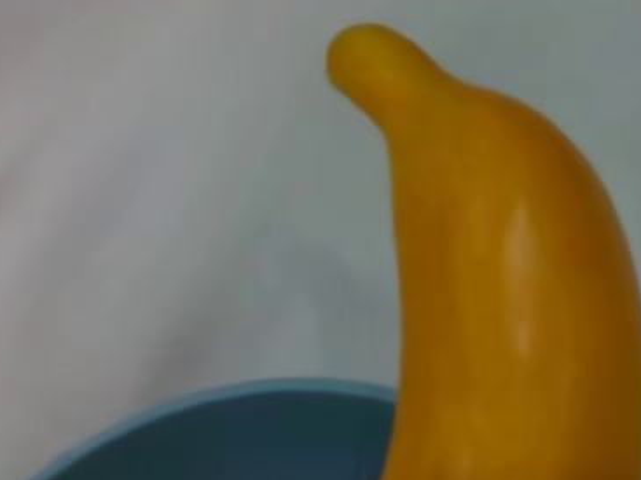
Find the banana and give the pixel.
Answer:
[521,369]

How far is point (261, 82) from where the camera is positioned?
397 millimetres

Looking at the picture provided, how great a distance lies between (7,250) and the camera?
39.8cm

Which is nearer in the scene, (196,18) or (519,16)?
(519,16)

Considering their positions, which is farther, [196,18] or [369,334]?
[196,18]

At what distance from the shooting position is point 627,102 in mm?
330

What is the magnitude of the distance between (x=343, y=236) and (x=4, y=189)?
0.147 m

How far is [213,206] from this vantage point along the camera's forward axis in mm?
372

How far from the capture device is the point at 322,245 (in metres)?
0.346

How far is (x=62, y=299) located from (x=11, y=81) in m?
0.120

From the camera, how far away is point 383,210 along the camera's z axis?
344mm

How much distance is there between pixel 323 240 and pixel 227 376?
53mm

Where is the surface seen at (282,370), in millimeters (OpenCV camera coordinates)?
(-12, 40, 326)

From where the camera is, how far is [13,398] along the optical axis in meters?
0.361

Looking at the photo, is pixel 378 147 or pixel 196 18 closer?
pixel 378 147

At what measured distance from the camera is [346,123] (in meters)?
0.370

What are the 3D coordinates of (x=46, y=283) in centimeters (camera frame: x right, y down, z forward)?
(-9.5, 1.5, 38.3)

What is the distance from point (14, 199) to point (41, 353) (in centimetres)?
7.3
